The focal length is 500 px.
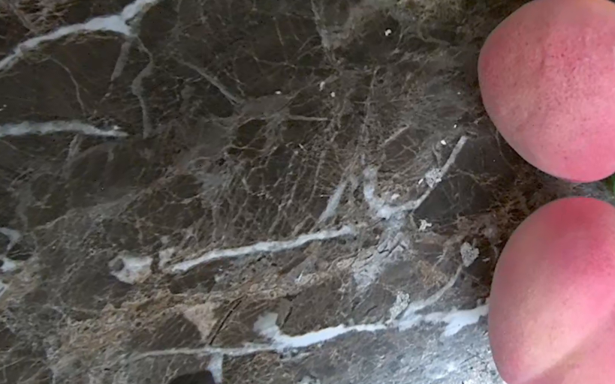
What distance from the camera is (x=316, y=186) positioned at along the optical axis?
251mm

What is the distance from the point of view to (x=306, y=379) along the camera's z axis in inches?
10.11

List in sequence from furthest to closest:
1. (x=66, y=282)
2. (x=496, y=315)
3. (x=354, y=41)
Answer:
(x=66, y=282), (x=354, y=41), (x=496, y=315)

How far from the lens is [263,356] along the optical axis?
258 millimetres

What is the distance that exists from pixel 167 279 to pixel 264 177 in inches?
2.28

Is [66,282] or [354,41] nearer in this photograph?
[354,41]

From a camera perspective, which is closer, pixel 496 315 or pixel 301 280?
pixel 496 315

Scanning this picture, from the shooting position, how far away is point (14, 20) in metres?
0.26

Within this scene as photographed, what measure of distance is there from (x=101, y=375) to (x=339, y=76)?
158 millimetres

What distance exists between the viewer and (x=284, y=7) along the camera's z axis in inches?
9.73

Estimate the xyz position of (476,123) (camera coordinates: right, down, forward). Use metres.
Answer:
(0.083, -0.031, 0.240)

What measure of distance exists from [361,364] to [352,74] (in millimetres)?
128

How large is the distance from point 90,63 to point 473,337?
0.697 feet

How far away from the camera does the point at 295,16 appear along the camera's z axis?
247mm

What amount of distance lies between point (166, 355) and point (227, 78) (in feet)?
0.39

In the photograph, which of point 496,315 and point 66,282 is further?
point 66,282

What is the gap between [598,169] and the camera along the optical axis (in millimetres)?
185

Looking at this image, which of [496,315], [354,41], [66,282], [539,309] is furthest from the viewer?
[66,282]

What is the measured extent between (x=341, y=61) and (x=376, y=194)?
0.06m

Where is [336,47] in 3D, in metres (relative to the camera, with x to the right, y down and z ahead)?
(0.014, -0.065, 0.245)

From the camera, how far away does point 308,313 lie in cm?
25.5

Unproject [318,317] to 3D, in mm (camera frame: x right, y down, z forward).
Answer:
(8, 53, 255)

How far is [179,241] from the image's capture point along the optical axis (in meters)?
0.26
